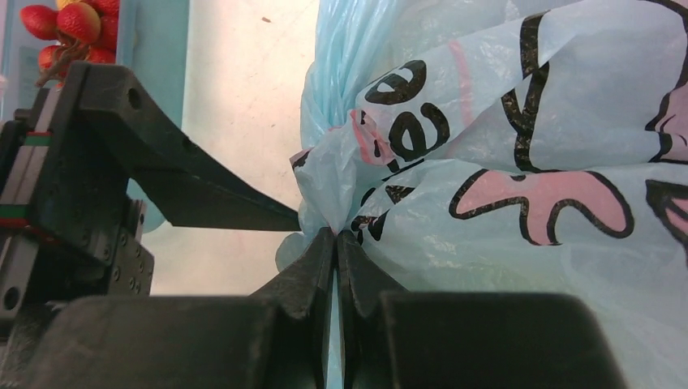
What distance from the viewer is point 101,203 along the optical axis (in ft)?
0.417

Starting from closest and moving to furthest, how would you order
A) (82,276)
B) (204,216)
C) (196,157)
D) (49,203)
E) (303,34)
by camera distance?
(49,203) → (82,276) → (196,157) → (204,216) → (303,34)

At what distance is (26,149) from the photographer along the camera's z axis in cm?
10.1

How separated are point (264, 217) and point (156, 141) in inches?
2.73

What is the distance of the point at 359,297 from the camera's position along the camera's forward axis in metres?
0.076

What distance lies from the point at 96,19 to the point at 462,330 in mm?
491

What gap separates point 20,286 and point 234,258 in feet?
0.797

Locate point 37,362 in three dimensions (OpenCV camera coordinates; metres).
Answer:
(-0.025, 0.014, 0.029)

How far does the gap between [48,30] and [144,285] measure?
38.8cm

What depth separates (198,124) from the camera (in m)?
0.370

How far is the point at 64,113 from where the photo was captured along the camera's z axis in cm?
10.7

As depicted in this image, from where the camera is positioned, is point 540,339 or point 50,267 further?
point 50,267

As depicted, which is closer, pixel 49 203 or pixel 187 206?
pixel 49 203

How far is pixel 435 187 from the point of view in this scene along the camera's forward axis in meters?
0.138

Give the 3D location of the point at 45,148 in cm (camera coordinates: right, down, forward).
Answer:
(-8.6, -1.3, 10.1)

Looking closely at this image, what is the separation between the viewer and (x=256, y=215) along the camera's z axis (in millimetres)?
184

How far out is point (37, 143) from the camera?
102mm
